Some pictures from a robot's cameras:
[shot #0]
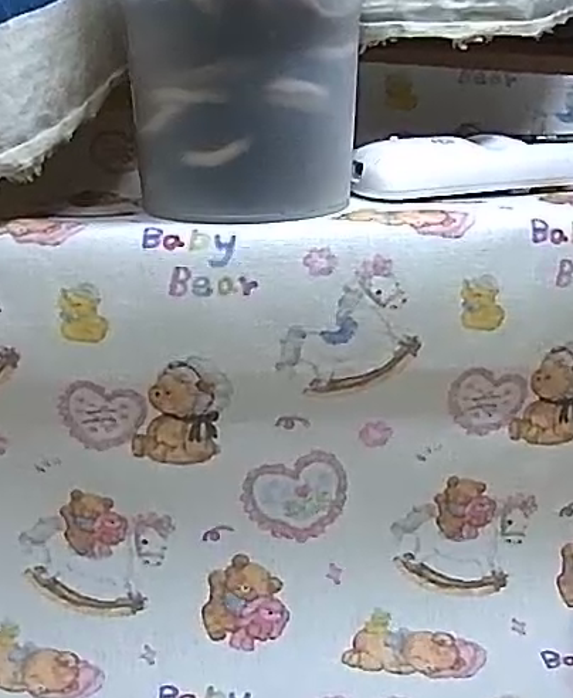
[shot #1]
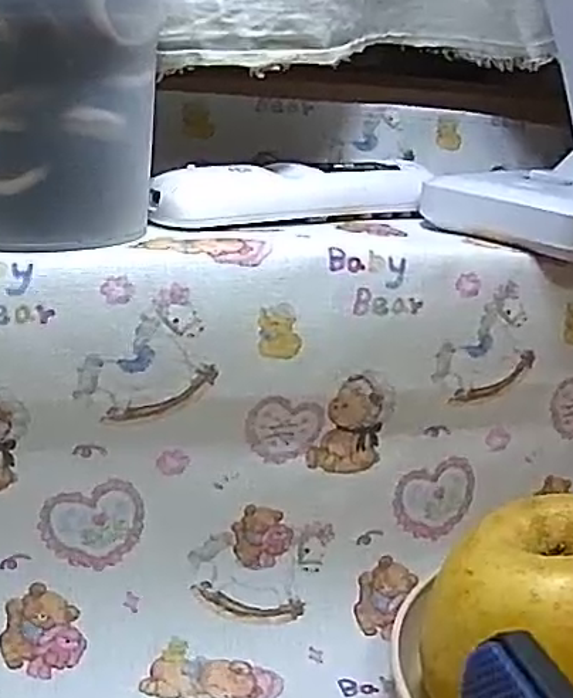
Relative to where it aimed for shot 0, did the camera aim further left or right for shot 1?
Right
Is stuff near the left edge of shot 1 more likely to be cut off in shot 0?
No
